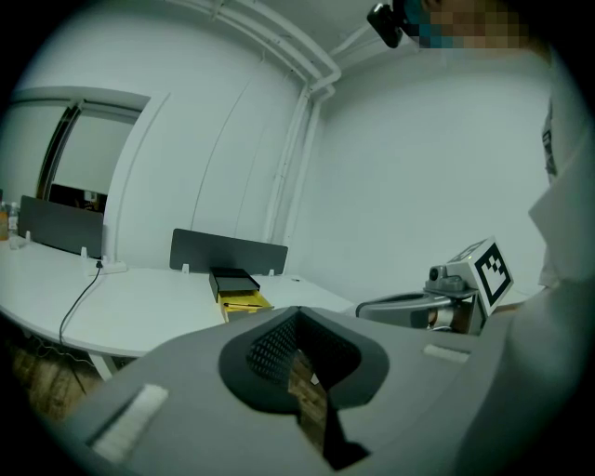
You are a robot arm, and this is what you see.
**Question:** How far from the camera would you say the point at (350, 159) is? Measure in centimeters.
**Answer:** 114.9

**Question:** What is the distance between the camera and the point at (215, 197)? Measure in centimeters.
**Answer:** 84.7

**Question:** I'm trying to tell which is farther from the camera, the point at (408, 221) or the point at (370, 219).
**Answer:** point at (370, 219)

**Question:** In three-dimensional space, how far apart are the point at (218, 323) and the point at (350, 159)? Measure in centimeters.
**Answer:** 146.4

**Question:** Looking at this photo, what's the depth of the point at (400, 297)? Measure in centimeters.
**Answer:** 16.5

